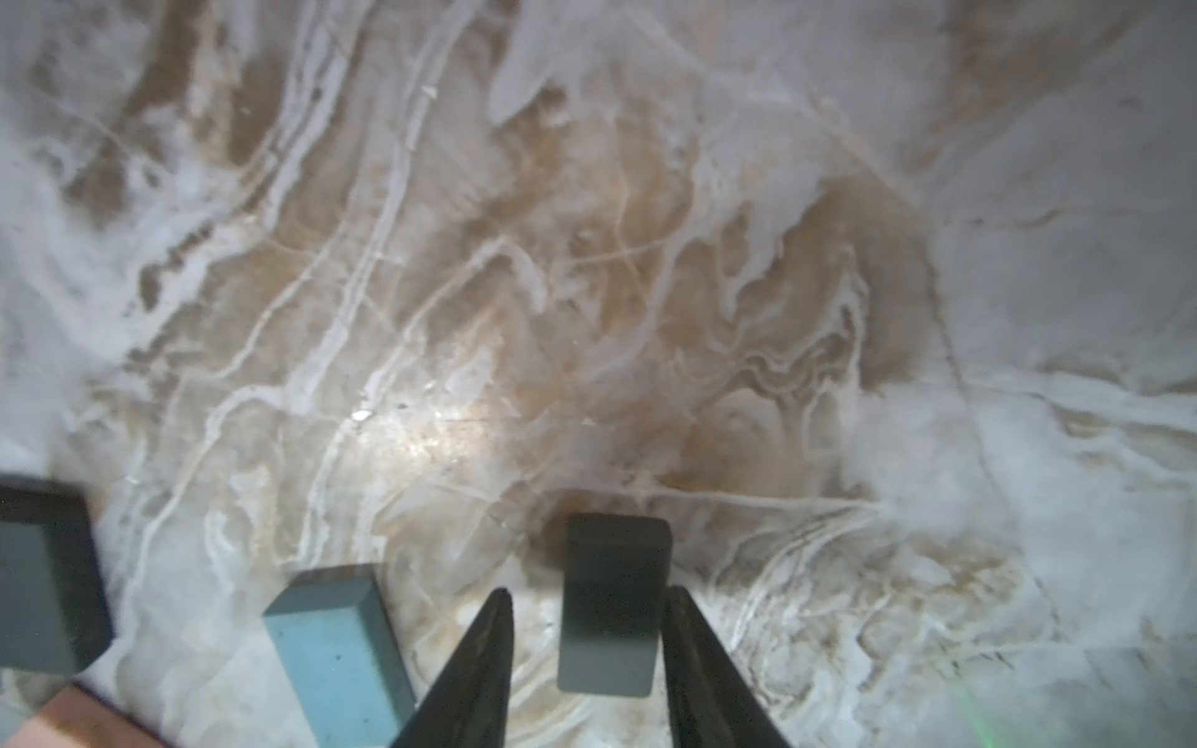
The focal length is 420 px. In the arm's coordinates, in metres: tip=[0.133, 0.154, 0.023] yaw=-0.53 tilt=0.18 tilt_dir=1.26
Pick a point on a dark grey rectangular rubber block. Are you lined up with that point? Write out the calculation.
Dark grey rectangular rubber block: at (625, 642)
Going straight down, the gripper lands at: (593, 604)
Gap right in the image ≈ 0.007 m
Gap up in the image ≈ -0.010 m
Image right, in the arm's axes = (cos(yaw), sin(yaw)) = (cos(-0.53), sin(-0.53)) = (0.863, -0.506)
Image up, in the arm's axes = (-sin(yaw), cos(yaw)) = (0.506, 0.863)
Move = gap right × image right + gap up × image up = 0.007 × (0.863, -0.506) + (-0.010) × (0.506, 0.863) = (0.001, -0.012) m
Goal = tip + move = (0.133, 0.154) + (0.001, -0.012) = (0.134, 0.142) m
Length of the move = √(0.001² + (-0.012)²) = 0.012 m
Lined up (within 0.02 m)? 0.012 < 0.02, so yes
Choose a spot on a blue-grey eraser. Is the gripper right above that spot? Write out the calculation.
Blue-grey eraser: at (326, 619)
Going straight down, the gripper lands at: (593, 604)
Gap right in the image ≈ -0.065 m
Gap up in the image ≈ -0.008 m
Image right, in the arm's axes = (cos(yaw), sin(yaw)) = (cos(-0.53), sin(-0.53)) = (0.863, -0.506)
Image up, in the arm's axes = (-sin(yaw), cos(yaw)) = (0.506, 0.863)
Move = gap right × image right + gap up × image up = -0.065 × (0.863, -0.506) + (-0.008) × (0.506, 0.863) = (-0.060, 0.026) m
Goal = tip + move = (0.133, 0.154) + (-0.060, 0.026) = (0.073, 0.180) m
Length of the move = √((-0.060)² + 0.026²) = 0.065 m
Lined up (within 0.02 m)? 0.065 ≥ 0.02, so no
